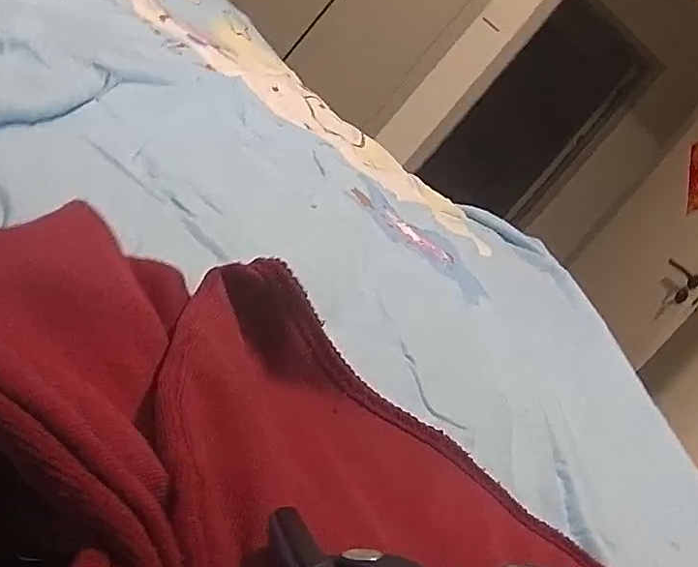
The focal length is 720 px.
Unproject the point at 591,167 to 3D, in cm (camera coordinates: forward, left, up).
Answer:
(415.9, -147.3, 70.0)

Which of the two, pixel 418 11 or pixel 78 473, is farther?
pixel 418 11

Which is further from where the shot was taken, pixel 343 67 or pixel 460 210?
pixel 343 67

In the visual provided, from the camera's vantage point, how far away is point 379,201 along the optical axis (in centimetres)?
95.1

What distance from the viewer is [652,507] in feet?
2.20

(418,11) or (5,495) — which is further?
(418,11)

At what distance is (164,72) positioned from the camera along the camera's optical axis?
65.6cm

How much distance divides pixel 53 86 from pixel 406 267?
40.1 centimetres

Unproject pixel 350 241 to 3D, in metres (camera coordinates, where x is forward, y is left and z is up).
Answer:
(0.624, -0.002, 0.036)

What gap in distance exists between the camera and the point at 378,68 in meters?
2.88

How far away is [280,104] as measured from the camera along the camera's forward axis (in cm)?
118.6

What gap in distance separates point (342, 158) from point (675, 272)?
180.1 centimetres

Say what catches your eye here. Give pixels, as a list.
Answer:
- dark red knit garment [288, 439]

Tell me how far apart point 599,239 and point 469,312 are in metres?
2.46

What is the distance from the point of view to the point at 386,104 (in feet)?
9.56

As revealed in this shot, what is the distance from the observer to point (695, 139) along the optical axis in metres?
2.77

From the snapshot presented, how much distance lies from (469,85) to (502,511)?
109.62 inches

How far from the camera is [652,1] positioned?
3.68 m
